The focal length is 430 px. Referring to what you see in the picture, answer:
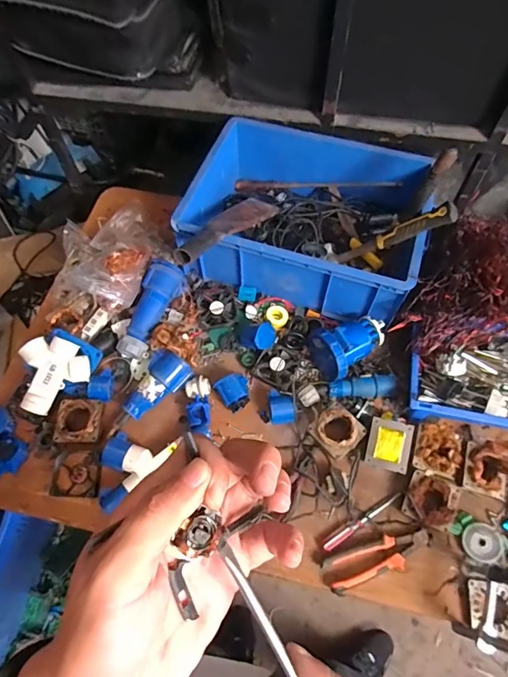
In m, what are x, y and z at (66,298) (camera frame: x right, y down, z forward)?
(-0.430, -0.093, 0.993)

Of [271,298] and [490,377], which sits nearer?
[490,377]

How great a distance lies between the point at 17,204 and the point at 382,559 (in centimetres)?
169.8

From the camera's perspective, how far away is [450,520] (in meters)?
0.737

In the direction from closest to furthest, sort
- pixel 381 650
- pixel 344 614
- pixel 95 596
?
1. pixel 95 596
2. pixel 381 650
3. pixel 344 614

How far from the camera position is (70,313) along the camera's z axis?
3.030ft

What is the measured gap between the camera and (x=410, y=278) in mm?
787

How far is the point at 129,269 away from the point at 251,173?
435 millimetres

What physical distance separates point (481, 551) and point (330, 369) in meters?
0.409

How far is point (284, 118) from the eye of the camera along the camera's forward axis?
3.303 ft

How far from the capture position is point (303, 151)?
1.046m

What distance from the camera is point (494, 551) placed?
733mm

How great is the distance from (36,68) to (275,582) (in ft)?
4.944

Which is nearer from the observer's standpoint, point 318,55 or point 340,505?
point 340,505

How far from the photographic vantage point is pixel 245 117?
39.95 inches

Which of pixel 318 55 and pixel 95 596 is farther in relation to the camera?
pixel 318 55

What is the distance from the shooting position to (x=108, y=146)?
5.932 feet

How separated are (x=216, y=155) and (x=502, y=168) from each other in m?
0.864

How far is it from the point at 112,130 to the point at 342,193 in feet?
3.843

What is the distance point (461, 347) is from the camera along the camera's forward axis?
821mm

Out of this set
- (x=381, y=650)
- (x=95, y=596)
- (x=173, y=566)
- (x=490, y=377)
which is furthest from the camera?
(x=381, y=650)

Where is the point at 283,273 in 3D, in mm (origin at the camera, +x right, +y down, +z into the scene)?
(66, -144, 956)

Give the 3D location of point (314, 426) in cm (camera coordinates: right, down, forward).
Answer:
(11.4, 16.5, 81.3)
